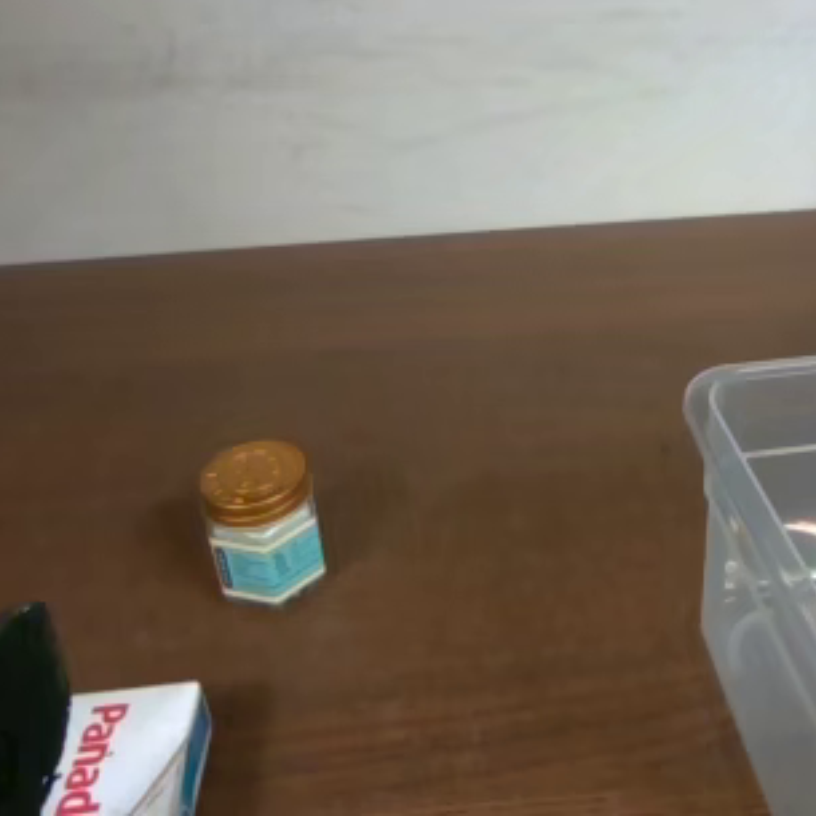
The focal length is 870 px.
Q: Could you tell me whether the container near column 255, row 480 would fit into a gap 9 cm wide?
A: Yes.
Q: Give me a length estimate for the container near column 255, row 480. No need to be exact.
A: Around 6 cm.
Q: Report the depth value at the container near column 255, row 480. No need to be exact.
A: Around 31 cm.
